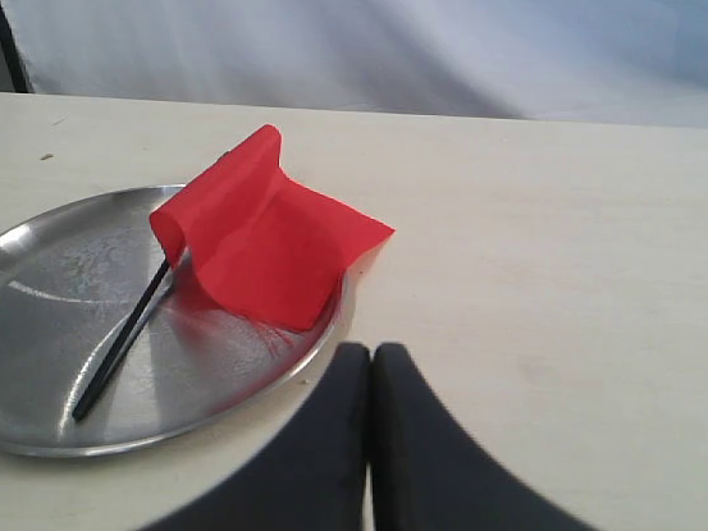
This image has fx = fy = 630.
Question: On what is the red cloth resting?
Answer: The red cloth is resting on the round metal tray, partly covering a thin black stick.

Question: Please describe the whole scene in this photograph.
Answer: A round, silver-coloured metal tray sits on the left side of a pale tabletop, holding a thin black stick and a piece of red cloth. The dark jaws of a gripper extend into view from the bottom, and the right side of the table is empty. A whitish, sheet-like backdrop is visible behind the table.

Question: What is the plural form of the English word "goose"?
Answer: Geese

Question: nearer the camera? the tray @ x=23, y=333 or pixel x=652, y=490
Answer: Pixel x=652, y=490 is the nearer one.

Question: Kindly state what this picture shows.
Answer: The picture shows a robotic gripper's view of a pale table bearing a metal tray with a red cloth and a thin black stick.

